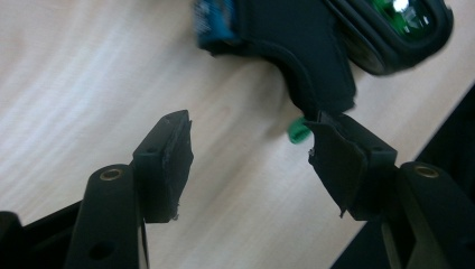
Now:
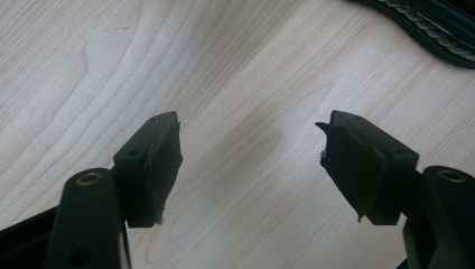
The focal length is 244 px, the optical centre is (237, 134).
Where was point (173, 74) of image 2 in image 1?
[114, 52]
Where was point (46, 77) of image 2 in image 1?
out of view
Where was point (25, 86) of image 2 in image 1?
out of view
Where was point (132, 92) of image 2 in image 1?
[72, 72]
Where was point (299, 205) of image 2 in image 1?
[254, 178]
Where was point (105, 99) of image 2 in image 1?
[42, 80]
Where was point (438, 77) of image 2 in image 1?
hidden
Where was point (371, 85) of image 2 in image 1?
hidden
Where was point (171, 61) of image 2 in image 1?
[112, 38]
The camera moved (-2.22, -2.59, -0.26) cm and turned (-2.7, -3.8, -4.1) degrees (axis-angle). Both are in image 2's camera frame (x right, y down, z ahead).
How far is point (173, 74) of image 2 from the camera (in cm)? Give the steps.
Match in image 1: (114, 52)
Lens distortion: small
With the camera's turn undone = (114, 52) rotated by (2.7, 3.8, 4.1) degrees = (138, 34)
Disparity in y = 34 − 74 = -40 px
Pixels from centre = 34 − 134 = -100 px
Depth = (focal length × move down − pixels from centre × move ahead) / disparity = (244 × (-2.59) − (-100) × (-0.26)) / (-40) = (-631.96 − 26) / (-40) = -657.96 / (-40) = 16.4 cm
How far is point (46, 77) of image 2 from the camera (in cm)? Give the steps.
Match in image 1: out of view, so can't triangulate
Depth by eye ≈ 15.9 cm
